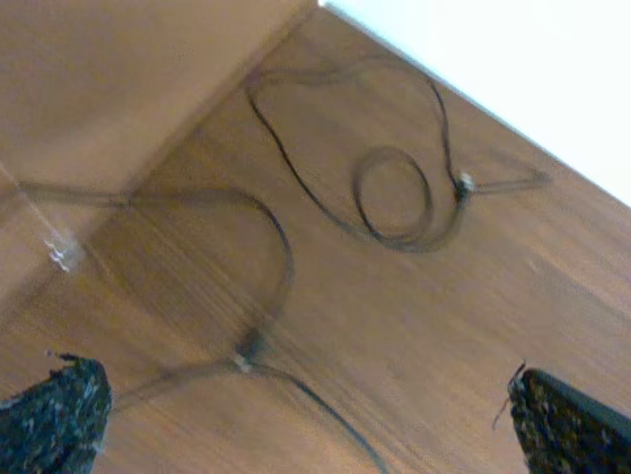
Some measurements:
Let me know the depth of the spot at pixel <421, 329>. Give it in cm. No need to be exact. Leave out the unit. -> 40
Between the spot at pixel <534, 232> and the spot at pixel <304, 390>, which is nearer the lens? -> spot at pixel <304, 390>
The spot at pixel <166, 92> is how far from the camera? Give it in cm. No need to be exact. Leave out the unit. -> 37
